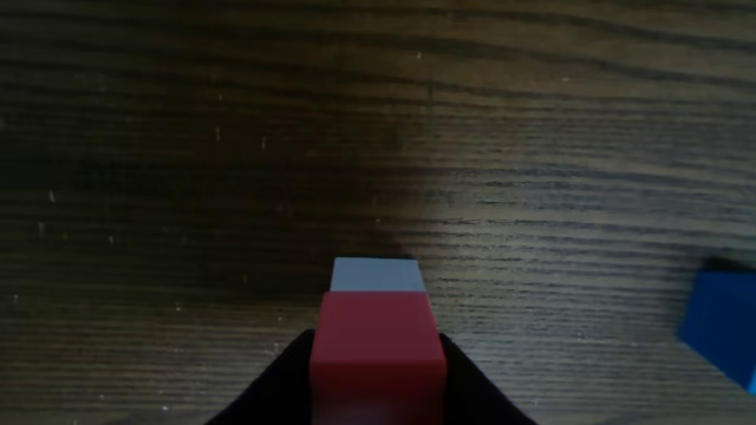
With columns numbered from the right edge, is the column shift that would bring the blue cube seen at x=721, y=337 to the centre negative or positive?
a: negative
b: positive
b
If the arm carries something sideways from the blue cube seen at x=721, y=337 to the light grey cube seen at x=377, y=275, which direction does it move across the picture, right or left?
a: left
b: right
a
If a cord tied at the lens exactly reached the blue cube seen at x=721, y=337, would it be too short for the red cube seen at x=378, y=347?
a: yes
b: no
b
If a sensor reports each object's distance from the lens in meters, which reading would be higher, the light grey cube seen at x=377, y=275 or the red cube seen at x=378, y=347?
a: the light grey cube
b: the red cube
a
